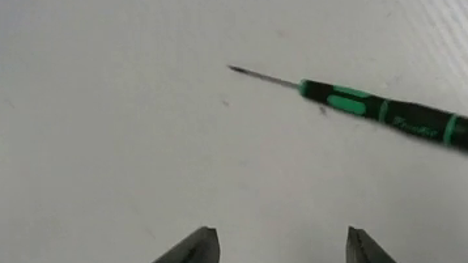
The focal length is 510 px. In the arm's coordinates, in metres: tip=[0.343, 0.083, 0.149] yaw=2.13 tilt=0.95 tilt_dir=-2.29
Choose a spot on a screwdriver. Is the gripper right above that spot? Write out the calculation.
Screwdriver: pixel (449, 130)
Spot straight below the gripper: (384, 217)
Error right in the image ≈ 0.036 m
Error up in the image ≈ 0.044 m
Image right, in the arm's axes = (cos(yaw), sin(yaw)) = (cos(2.13), sin(2.13)) = (-0.531, 0.848)
Image up, in the arm's axes = (-sin(yaw), cos(yaw)) = (-0.848, -0.531)
Move = error right · image right + error up · image up = 0.036 · (-0.531, 0.848) + 0.044 · (-0.848, -0.531) = (-0.056, 0.007) m
Goal = tip + move = (0.343, 0.083) + (-0.056, 0.007) = (0.287, 0.090) m
Length of the move = √((-0.056)² + 0.007²) = 0.056 m
Lined up (within 0.02 m)? 0.056 ≥ 0.02, so no
